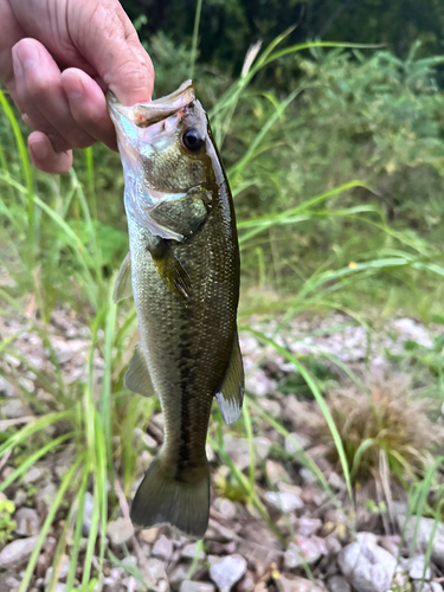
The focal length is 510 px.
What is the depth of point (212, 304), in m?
0.26
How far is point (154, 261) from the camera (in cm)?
26.1
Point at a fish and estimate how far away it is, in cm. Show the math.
Position in the image: (178, 294)
Endpoints: (171, 95), (192, 535)
Size in the image = sqrt((192 - 171)^2 + (535 - 95)^2) = 441 px
True size ≈ 23.0 cm
Depth = focal length * true size / size in the image = 510 * 23.0 / 441 = 26.6 cm
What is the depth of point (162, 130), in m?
0.26
